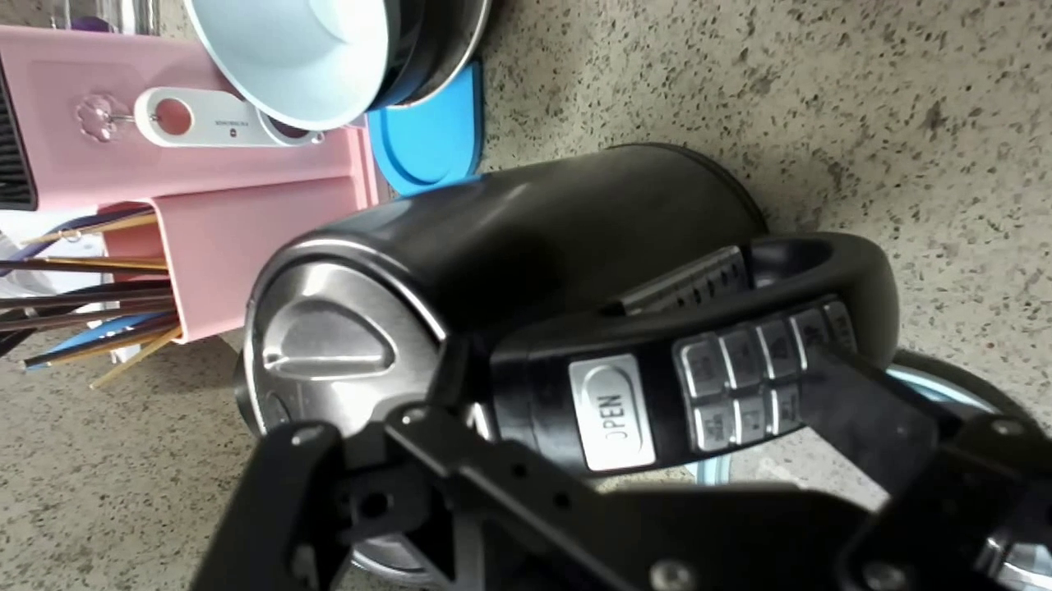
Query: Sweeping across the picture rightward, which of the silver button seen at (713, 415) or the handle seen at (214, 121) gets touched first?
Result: the handle
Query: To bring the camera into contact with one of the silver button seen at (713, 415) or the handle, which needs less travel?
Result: the silver button
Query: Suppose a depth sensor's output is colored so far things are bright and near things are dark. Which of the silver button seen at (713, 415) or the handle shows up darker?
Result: the silver button
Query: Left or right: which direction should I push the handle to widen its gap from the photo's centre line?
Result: left
